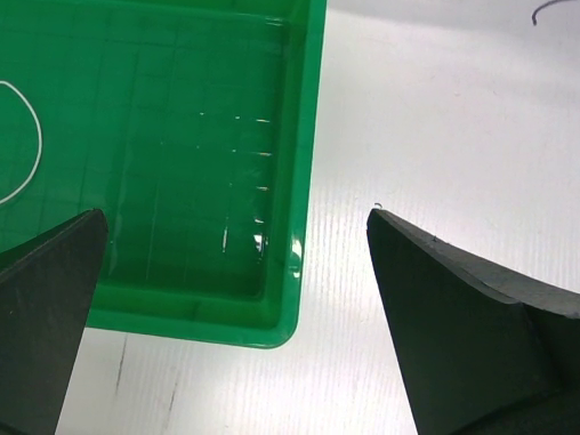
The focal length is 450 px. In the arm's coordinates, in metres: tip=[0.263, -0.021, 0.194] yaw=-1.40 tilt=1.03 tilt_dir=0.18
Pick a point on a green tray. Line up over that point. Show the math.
Green tray: at (164, 63)
Going straight down, the gripper lands at: (241, 226)
Error right in the picture: about -0.059 m
Error up in the picture: about 0.125 m
Picture right, in the arm's axes = (cos(yaw), sin(yaw)) = (cos(-1.40), sin(-1.40)) = (0.170, -0.985)
Picture up, in the arm's axes = (-sin(yaw), cos(yaw)) = (0.985, 0.170)
Move = error right * picture right + error up * picture up = -0.059 * (0.170, -0.985) + 0.125 * (0.985, 0.170) = (0.113, 0.079) m
New position = tip + move = (0.263, -0.021) + (0.113, 0.079) = (0.376, 0.058) m
Distance to move = sqrt(0.113^2 + 0.079^2) = 0.138 m
Lined up already (within 0.02 m)? 0.138 >= 0.02, so no
